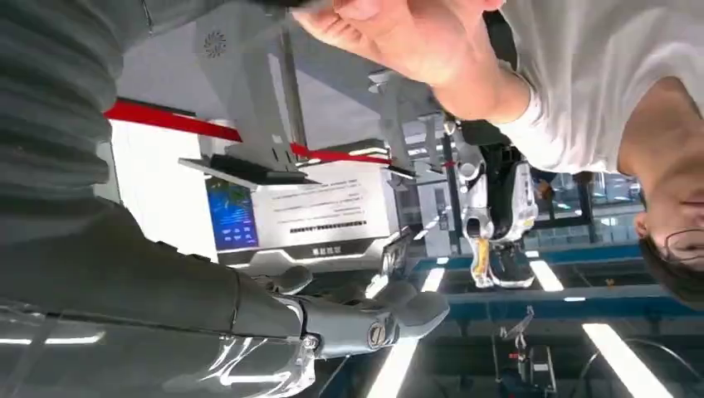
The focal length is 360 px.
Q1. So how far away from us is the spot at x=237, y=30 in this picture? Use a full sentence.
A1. The distance from the camera to the spot at x=237, y=30 is 1.18 meters.

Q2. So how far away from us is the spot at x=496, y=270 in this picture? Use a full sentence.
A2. The distance from the camera to the spot at x=496, y=270 is 1.90 meters.

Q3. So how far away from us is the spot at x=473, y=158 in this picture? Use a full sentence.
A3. The distance from the camera to the spot at x=473, y=158 is 1.68 meters.

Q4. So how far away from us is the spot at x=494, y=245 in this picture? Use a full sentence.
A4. The distance from the camera to the spot at x=494, y=245 is 1.83 meters.

